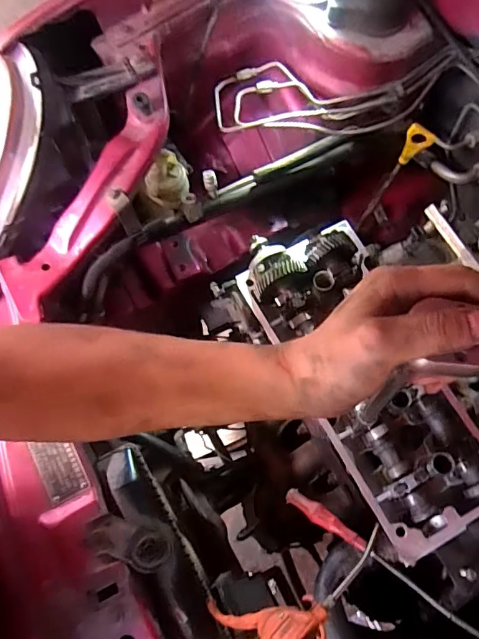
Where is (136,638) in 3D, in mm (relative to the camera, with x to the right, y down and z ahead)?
(-91, 298, 413)

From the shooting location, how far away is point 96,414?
0.299m

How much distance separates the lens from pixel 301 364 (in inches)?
10.02

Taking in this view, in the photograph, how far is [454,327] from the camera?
0.739 ft

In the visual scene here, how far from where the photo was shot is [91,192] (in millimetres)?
578

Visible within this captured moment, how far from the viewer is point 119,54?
61.7 centimetres

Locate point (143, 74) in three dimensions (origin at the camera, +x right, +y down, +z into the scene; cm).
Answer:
(-10.1, -27.3, 59.7)

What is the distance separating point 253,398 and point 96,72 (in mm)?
485

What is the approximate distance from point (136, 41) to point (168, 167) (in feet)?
0.469

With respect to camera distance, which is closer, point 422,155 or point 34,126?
point 34,126

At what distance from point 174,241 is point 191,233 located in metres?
0.032

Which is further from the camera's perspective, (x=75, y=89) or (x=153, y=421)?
(x=75, y=89)

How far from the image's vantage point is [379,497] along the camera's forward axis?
1.699 ft

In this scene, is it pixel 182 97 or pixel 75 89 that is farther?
pixel 182 97

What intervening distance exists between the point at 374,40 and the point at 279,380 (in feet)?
1.863

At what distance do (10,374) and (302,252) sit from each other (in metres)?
0.426

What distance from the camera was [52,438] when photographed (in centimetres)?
32.0

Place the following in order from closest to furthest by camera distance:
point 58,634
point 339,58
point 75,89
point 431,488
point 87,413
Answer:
point 87,413, point 58,634, point 431,488, point 75,89, point 339,58

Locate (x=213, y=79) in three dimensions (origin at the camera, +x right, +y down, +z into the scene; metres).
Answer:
(-0.025, -0.325, 0.712)

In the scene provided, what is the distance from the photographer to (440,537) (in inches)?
19.33

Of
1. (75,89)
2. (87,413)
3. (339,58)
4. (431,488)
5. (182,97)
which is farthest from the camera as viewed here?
(182,97)

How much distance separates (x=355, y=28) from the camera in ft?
2.067

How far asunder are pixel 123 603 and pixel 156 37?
0.635 meters
